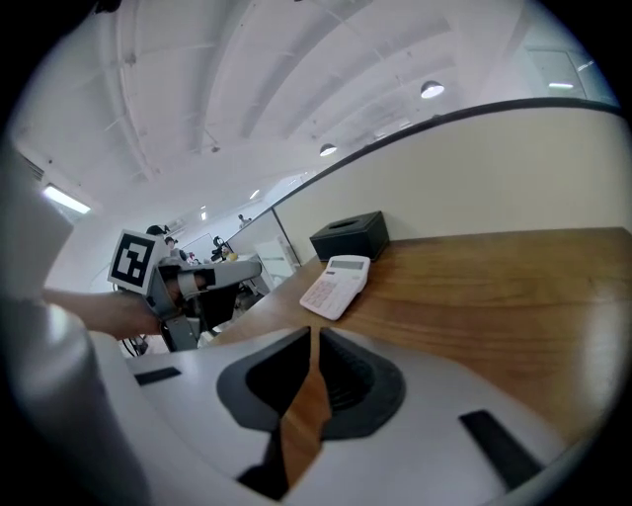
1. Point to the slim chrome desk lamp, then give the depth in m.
I can't find the slim chrome desk lamp in this picture.
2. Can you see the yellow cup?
no
